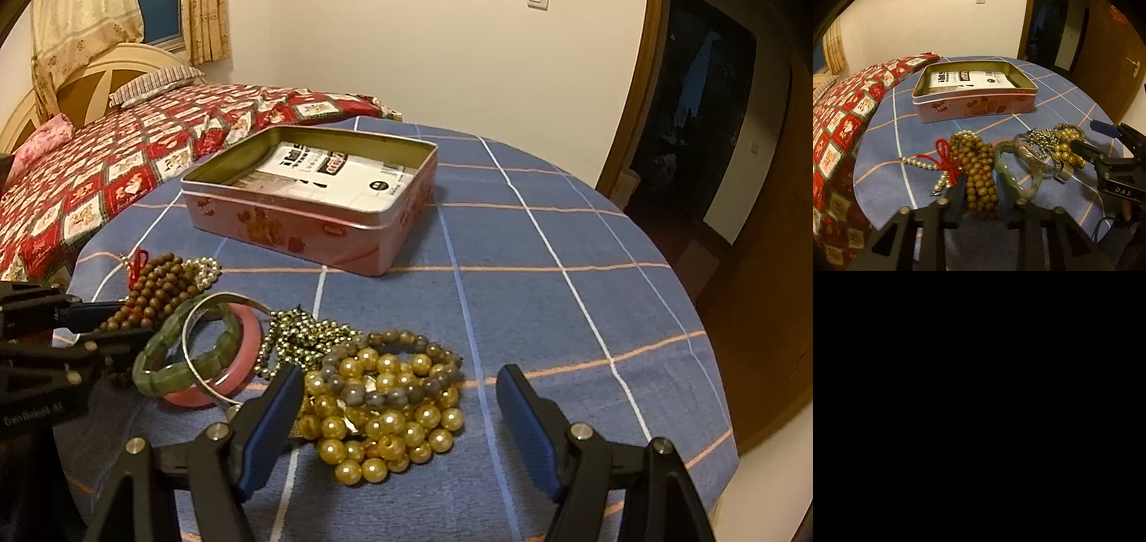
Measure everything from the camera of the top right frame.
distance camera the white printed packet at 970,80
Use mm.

Estimated at 271 mm.

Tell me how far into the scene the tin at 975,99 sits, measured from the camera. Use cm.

About 17.5 cm from the camera.

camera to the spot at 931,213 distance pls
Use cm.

About 6.3 cm from the camera.

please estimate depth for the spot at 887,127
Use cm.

It's about 16.6 cm away.

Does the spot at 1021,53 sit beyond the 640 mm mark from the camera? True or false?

True

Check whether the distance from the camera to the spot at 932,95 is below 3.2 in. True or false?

False

